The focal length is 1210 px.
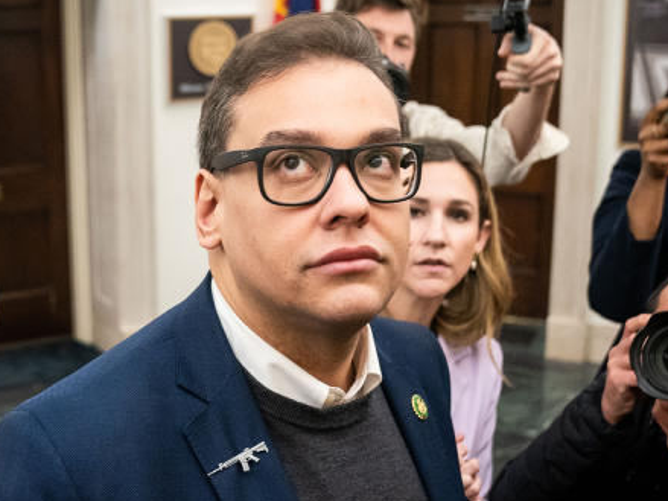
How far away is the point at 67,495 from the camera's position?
1.39 meters

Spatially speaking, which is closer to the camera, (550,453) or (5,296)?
(550,453)

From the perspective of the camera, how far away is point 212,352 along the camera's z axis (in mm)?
1548

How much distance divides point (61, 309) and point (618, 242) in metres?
5.17

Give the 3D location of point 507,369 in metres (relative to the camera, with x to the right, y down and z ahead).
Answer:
(1.03, 0.71, 7.20)

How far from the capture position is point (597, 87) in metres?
7.04

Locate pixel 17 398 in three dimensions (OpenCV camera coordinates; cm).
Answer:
(-176, 82, 669)

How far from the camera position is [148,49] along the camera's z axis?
702cm

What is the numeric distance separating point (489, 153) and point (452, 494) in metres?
2.24

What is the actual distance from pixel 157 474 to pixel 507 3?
229 centimetres

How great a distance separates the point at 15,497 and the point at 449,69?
6.89 meters

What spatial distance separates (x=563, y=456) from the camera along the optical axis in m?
2.27

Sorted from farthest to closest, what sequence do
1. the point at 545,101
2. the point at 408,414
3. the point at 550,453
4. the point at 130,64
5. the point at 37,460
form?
the point at 130,64 > the point at 545,101 > the point at 550,453 > the point at 408,414 > the point at 37,460

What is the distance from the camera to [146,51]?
7.02 metres

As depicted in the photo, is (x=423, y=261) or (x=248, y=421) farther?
(x=423, y=261)

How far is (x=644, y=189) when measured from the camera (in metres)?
3.23

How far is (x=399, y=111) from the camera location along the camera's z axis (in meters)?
1.63

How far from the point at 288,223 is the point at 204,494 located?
1.14 feet

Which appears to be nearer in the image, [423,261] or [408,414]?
[408,414]

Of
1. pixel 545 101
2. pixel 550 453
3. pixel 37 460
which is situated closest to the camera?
pixel 37 460

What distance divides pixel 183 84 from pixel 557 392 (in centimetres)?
280

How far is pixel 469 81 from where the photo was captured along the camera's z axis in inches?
315

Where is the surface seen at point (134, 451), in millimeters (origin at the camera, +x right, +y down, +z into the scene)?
(-239, 241, 1437)
